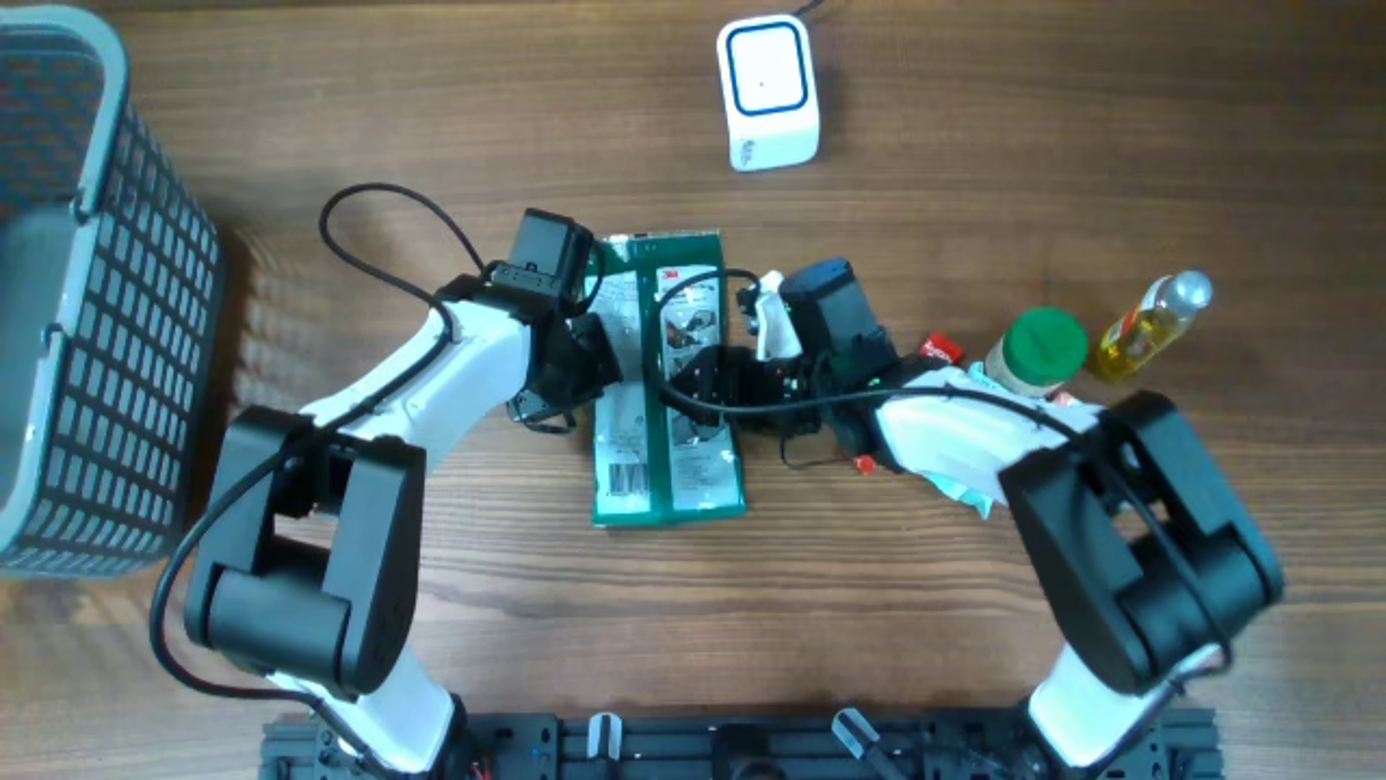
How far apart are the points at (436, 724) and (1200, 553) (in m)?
0.48
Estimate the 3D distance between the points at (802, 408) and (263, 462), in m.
0.44
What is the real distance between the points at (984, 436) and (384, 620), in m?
0.33
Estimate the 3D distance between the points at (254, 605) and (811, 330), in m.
0.43
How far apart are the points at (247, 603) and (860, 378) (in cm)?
44.5
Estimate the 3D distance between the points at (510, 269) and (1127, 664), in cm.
47.8
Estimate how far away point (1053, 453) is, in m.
0.49
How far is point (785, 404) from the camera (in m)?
0.80
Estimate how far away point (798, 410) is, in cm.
79.8
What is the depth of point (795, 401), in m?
0.80
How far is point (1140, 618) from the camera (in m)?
0.47
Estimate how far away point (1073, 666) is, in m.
0.59
